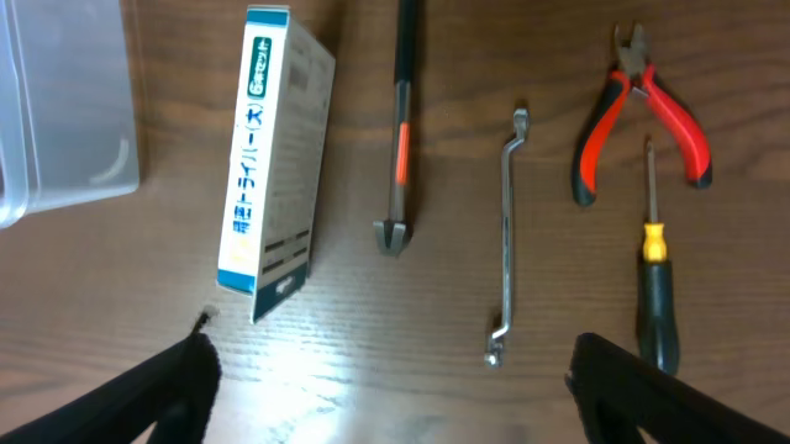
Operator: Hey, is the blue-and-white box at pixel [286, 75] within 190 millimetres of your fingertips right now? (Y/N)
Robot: Y
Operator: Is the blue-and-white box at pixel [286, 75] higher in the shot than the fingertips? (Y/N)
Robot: Y
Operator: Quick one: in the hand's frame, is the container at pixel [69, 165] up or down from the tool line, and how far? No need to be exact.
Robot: Up: 13 millimetres
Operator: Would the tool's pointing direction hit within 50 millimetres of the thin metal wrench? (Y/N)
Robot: N
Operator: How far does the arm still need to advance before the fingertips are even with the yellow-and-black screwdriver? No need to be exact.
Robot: 125 millimetres
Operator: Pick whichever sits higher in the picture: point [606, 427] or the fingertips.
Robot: The fingertips
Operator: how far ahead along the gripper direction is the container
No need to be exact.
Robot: 121 millimetres
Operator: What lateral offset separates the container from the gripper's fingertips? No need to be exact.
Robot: Left: 163 millimetres
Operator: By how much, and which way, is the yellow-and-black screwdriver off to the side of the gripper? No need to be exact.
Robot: Right: 164 millimetres
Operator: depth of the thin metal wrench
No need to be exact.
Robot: 261 millimetres
